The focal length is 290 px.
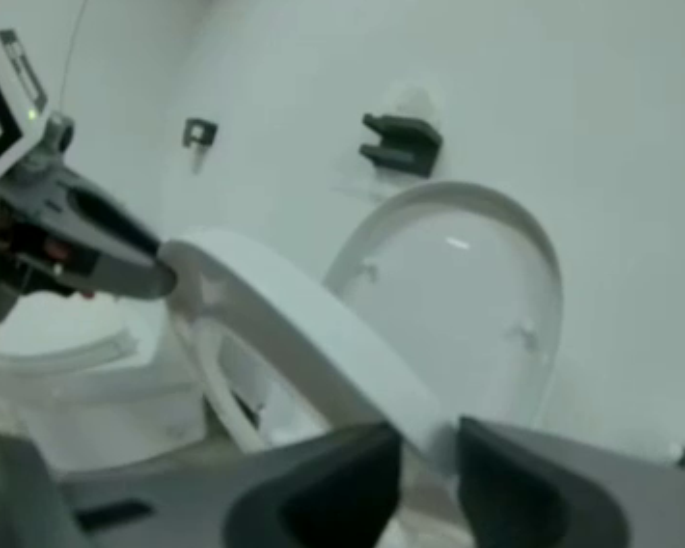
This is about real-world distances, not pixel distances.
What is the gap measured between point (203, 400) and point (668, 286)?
50.33 inches

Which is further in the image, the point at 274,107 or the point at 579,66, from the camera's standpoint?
the point at 274,107

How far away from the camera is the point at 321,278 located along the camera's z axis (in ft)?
2.701

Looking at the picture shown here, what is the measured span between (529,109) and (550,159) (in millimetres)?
122

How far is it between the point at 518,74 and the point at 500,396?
0.634m

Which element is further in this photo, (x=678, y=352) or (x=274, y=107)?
(x=274, y=107)

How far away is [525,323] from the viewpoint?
31.6cm

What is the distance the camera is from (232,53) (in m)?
1.320

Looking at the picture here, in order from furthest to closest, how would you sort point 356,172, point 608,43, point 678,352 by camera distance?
point 356,172 > point 608,43 > point 678,352

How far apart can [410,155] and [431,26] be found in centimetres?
41.8

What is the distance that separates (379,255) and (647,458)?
25.32 inches

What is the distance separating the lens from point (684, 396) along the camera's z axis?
256 millimetres

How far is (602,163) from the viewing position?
1.212 ft

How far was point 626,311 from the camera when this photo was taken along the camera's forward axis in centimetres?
34.3

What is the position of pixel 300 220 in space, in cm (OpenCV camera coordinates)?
(-12.8, -15.7, 88.5)

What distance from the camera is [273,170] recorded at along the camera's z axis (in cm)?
98.5

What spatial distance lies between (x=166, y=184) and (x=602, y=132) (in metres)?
2.079

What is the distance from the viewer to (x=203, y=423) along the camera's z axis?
3.132ft

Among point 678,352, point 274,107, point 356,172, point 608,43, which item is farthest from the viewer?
point 274,107

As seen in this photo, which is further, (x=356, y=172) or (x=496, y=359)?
(x=356, y=172)

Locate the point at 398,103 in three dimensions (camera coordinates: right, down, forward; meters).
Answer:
(0.103, -0.369, 0.570)

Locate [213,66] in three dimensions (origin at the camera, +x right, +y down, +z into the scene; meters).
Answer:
(-0.779, -1.130, 1.458)

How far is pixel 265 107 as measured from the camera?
1048mm
